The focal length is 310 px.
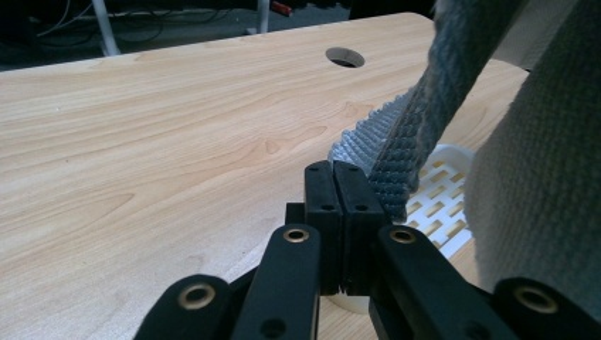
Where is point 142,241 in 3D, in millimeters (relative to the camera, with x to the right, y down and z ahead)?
(-93, 42, 179)

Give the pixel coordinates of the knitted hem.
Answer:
[396,176]

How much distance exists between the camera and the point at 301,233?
0.074 metres

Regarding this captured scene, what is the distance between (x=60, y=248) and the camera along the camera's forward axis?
0.553 feet

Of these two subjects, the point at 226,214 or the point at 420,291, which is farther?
the point at 226,214

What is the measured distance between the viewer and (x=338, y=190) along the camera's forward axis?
0.306 ft

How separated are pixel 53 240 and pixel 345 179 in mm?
173

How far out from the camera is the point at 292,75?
1.080 ft

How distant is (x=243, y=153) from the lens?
240 mm

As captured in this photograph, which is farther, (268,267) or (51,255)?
(51,255)

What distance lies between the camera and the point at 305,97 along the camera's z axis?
12.10 inches

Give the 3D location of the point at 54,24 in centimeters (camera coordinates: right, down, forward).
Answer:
(-114.1, -67.5, 141.5)

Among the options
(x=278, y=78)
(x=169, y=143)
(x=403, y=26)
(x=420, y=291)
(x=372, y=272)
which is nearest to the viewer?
(x=420, y=291)

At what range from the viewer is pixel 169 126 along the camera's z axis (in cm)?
24.7

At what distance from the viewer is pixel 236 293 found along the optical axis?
62 millimetres

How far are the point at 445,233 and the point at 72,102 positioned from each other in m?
0.299

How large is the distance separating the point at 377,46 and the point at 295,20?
1849 millimetres

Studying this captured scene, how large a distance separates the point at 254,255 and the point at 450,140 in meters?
0.220
